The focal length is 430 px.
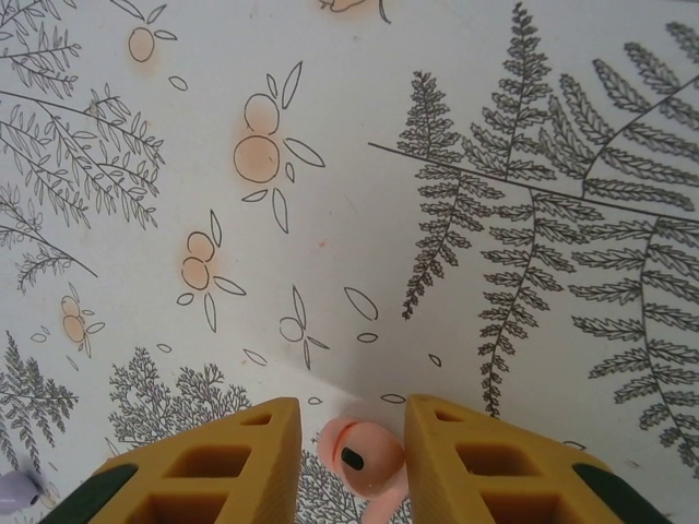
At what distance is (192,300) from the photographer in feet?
0.388

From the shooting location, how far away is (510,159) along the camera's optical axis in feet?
0.257

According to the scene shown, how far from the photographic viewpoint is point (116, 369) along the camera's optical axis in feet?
0.457

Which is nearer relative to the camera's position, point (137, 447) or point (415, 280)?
point (415, 280)

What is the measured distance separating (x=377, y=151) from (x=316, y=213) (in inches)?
0.78

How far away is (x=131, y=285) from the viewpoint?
127mm

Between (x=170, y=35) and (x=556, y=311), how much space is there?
0.347ft

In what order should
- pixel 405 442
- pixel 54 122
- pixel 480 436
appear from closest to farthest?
pixel 480 436, pixel 405 442, pixel 54 122

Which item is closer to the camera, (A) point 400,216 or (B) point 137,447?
(A) point 400,216

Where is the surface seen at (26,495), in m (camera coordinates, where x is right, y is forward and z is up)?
(-0.130, 0.172, -0.094)

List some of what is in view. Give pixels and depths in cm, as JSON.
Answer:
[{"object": "earbud", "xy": [359, 450], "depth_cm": 9.6}]

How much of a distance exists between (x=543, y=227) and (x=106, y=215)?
116 mm

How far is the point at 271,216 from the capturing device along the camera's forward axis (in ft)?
0.334

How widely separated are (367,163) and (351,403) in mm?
57

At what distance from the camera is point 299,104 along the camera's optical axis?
0.093 metres

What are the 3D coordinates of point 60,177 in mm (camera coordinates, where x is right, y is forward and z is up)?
(-88, 130, 25)

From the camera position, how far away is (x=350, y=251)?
0.313 feet

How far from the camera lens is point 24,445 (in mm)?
175
